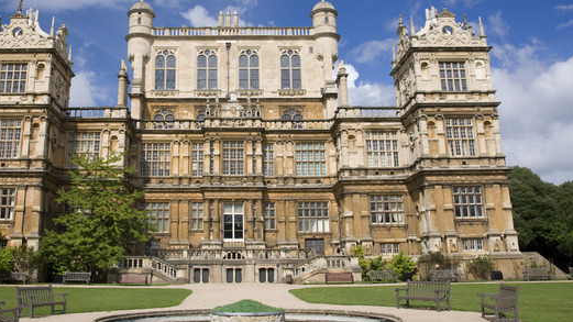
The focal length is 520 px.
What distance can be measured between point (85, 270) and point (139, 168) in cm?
1304

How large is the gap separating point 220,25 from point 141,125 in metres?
14.9

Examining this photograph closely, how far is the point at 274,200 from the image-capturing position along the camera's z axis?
150 ft

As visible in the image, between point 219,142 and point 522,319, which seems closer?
point 522,319

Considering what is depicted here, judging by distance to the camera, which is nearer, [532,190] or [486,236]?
[486,236]

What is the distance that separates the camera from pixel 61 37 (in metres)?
43.3

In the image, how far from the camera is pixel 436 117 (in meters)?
43.7

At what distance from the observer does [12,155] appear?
3904 centimetres

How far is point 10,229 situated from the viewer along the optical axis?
3674 cm

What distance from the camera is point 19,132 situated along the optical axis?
3939 cm

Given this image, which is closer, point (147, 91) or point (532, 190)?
point (147, 91)

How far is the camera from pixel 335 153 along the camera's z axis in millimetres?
47610

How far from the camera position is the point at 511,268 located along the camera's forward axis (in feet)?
132

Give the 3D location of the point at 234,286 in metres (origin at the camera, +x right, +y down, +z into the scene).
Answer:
(-3.32, 7.95, 32.84)

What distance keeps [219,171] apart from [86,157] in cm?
1109

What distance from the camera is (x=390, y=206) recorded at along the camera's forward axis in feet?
149

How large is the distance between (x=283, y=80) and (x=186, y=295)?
32.0m

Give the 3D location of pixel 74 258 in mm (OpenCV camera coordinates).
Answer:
(-14264, 6594, 33650)

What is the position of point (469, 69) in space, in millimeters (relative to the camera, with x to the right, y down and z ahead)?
(15177, -7687, 45361)

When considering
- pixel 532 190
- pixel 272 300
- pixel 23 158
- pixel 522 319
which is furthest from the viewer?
pixel 532 190

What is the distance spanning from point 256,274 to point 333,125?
53.8ft

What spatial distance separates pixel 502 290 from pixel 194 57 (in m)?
41.7

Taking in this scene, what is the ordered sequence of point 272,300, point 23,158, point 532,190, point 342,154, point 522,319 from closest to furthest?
1. point 522,319
2. point 272,300
3. point 23,158
4. point 342,154
5. point 532,190
